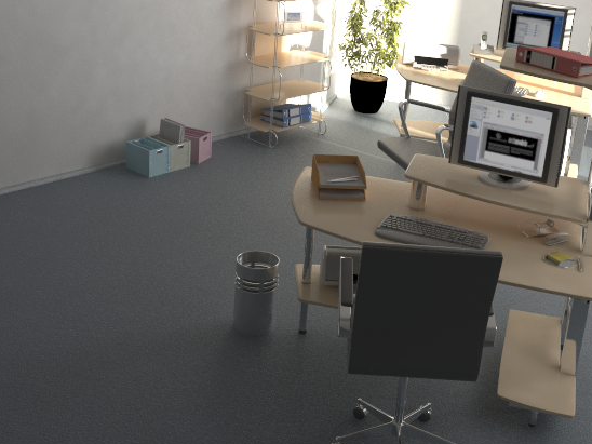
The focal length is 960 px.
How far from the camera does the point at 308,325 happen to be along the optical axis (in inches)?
191

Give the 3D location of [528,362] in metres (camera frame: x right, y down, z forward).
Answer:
(1.07, 0.65, 4.38)

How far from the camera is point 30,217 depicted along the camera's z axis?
19.3 feet

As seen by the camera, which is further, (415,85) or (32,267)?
(415,85)

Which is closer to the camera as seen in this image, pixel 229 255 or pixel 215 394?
pixel 215 394

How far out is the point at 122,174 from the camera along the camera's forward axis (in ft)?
21.8

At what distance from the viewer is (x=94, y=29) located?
6322mm

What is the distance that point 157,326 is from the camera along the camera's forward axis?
15.6ft

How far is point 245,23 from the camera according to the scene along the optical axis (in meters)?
7.31

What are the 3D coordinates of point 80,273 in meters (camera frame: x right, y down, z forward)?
(-1.15, 0.28, 5.24)

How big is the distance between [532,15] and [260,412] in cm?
389

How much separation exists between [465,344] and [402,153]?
2436mm

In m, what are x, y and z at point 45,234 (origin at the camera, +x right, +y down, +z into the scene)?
(-1.44, 0.07, 5.66)

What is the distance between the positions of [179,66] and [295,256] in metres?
2.08

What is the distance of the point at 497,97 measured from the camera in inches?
166

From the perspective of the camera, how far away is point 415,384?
4.42 m

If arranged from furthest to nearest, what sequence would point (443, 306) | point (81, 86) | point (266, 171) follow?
point (266, 171)
point (81, 86)
point (443, 306)

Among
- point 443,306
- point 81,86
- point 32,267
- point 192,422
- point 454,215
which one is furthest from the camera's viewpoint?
point 81,86

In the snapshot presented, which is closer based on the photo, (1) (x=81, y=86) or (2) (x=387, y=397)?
(2) (x=387, y=397)

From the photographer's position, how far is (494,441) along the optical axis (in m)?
4.04

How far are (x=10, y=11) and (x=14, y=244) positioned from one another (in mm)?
1431

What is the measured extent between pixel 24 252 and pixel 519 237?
9.12 feet

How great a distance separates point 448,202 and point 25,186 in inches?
119
